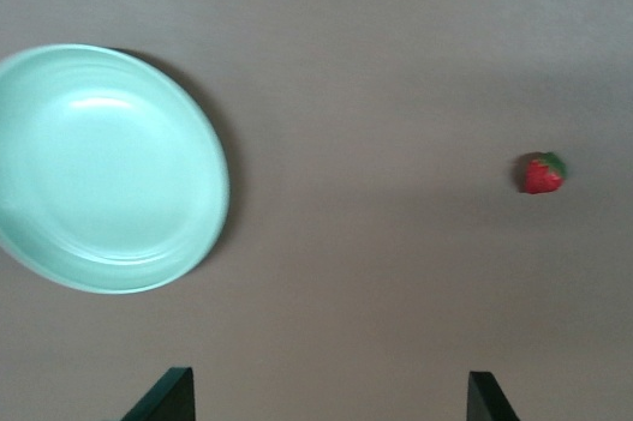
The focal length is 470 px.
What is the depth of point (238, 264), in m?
0.41
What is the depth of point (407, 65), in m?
0.36
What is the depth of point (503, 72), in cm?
36.7
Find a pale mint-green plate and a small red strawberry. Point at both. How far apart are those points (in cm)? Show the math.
Pale mint-green plate: at (101, 174), depth ≈ 37.9 cm
Small red strawberry: at (544, 174), depth ≈ 36.6 cm
Gap in the image plane ≈ 35.7 cm
Depth gap = 37.9 - 36.6 = 1.3 cm
Distance = √(gap in the image plane² + depth gap²) = √(35.7² + 1.3²) = 35.7 cm
